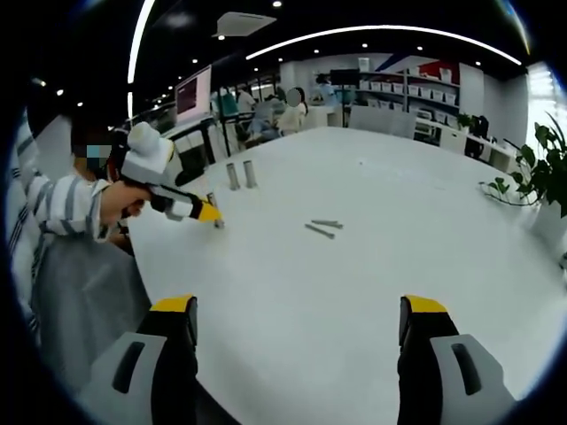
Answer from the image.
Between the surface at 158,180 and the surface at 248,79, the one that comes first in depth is the surface at 158,180.
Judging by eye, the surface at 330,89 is 353 cm from the camera.
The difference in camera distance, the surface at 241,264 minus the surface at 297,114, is -182 cm.
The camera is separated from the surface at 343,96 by 313 cm.
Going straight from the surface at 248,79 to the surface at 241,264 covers 605 cm.
